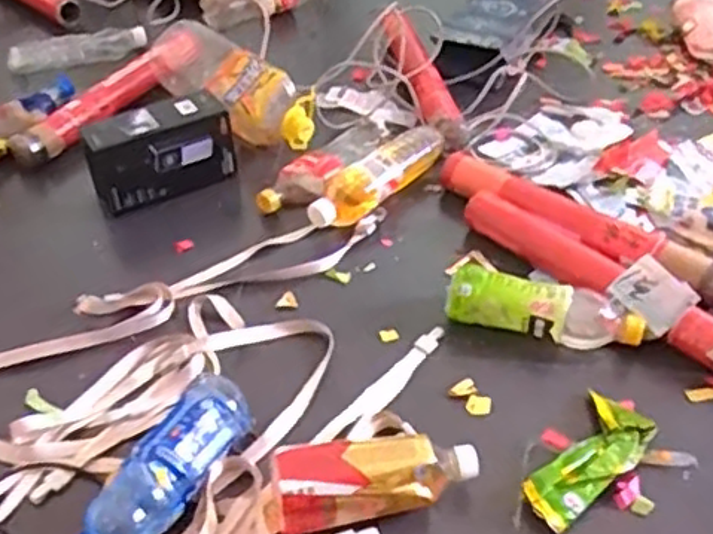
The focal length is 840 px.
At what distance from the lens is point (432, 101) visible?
3.880 ft

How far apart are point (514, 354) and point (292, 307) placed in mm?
252

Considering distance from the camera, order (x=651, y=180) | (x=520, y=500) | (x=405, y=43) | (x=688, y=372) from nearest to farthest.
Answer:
1. (x=520, y=500)
2. (x=688, y=372)
3. (x=651, y=180)
4. (x=405, y=43)

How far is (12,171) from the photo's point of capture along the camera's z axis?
115.6 cm

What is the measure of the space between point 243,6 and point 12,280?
2.054 feet

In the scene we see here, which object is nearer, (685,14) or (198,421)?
(198,421)

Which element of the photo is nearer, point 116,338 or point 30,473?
point 30,473

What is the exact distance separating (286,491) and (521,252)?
17.29 inches

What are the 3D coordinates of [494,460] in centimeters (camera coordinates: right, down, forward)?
(13.0, 18.2, 78.7)

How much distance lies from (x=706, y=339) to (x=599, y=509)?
0.718 feet

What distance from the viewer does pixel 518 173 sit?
1.108 m

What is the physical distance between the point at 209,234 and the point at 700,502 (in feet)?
2.141

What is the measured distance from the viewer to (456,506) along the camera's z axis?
754 millimetres

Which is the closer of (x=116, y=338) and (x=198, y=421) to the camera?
(x=198, y=421)

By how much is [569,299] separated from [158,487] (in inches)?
17.59

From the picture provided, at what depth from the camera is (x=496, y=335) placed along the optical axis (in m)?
0.905

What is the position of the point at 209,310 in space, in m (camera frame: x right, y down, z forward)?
(-0.165, 0.049, 0.940)

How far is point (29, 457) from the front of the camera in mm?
793

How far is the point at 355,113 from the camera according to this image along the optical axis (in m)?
1.243

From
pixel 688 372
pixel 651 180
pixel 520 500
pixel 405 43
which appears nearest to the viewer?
pixel 520 500

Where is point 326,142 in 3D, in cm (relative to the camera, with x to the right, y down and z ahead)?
(-4.2, -17.5, 118.3)

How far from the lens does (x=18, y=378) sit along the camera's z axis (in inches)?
34.54

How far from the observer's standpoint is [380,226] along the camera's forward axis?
3.425 feet
